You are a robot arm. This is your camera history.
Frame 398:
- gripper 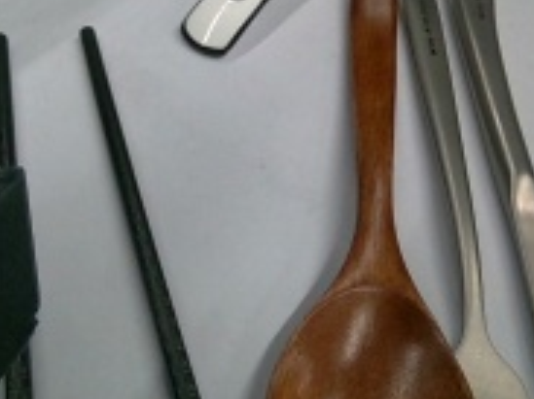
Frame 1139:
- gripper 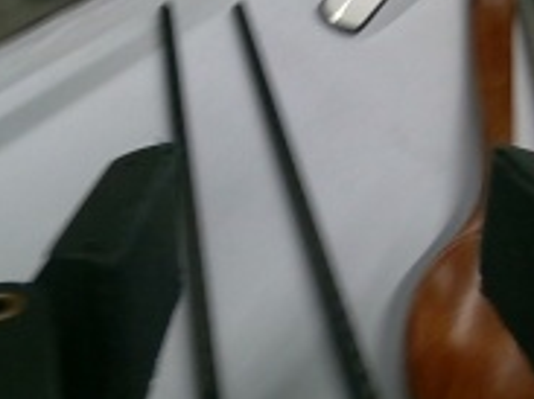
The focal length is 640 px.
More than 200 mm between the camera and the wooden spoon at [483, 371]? No.
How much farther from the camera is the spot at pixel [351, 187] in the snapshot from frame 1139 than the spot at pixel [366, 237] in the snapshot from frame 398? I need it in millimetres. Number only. 26
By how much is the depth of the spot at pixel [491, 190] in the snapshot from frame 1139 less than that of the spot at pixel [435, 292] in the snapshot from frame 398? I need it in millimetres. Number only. 60
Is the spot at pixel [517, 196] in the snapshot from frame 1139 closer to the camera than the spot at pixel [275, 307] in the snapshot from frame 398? Yes.
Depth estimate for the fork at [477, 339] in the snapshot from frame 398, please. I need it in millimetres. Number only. 148
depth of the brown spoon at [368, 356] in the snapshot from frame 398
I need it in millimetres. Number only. 127
